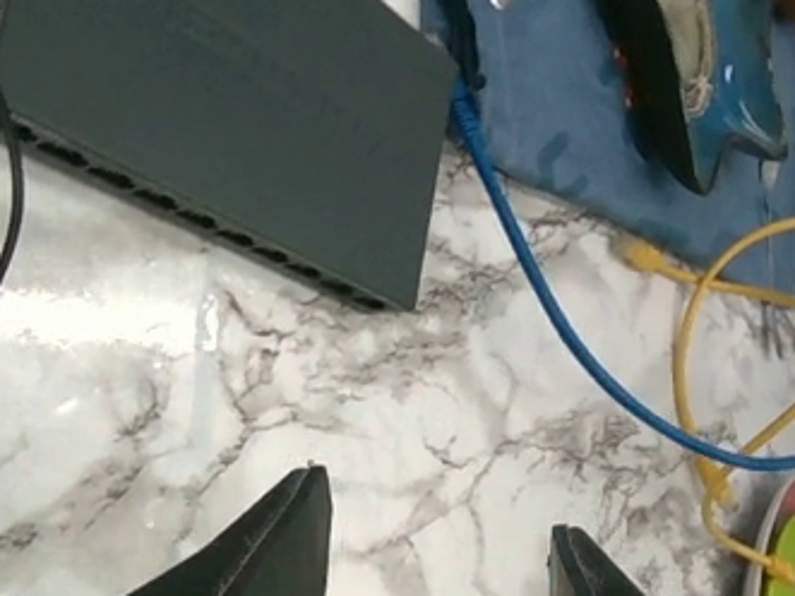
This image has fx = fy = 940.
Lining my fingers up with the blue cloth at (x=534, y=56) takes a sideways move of 0.031 metres right.
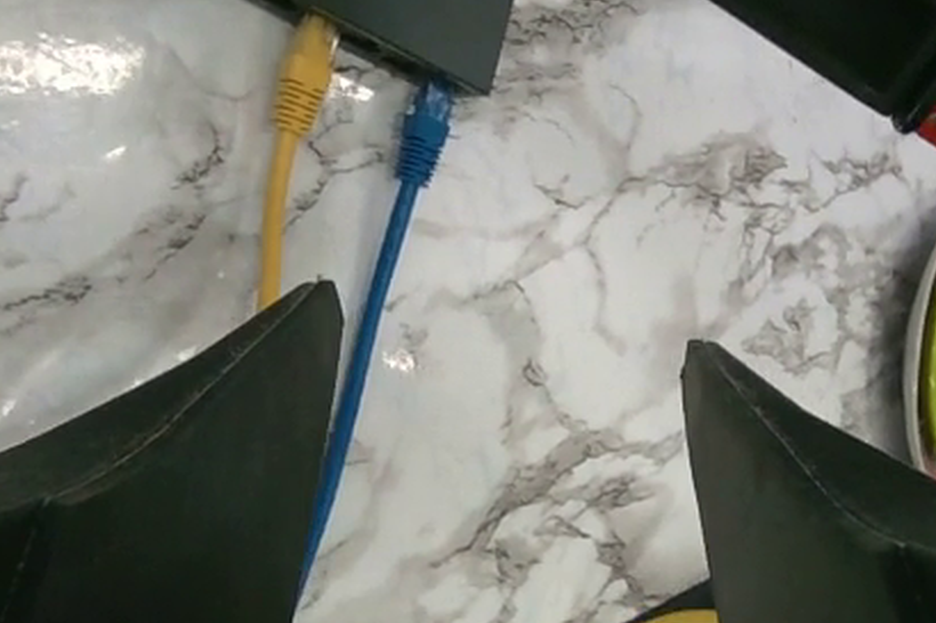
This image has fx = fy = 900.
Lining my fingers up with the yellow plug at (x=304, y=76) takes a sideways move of 0.061 metres left.
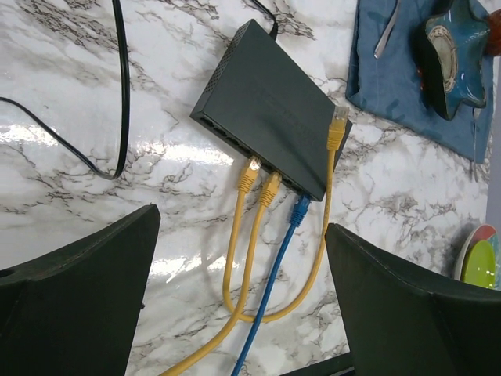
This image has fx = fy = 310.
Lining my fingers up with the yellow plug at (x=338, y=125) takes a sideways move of 0.079 metres right.
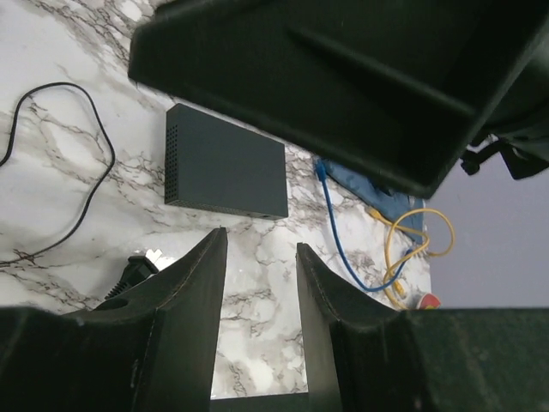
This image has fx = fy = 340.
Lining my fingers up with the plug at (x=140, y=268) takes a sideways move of 0.105 metres left.
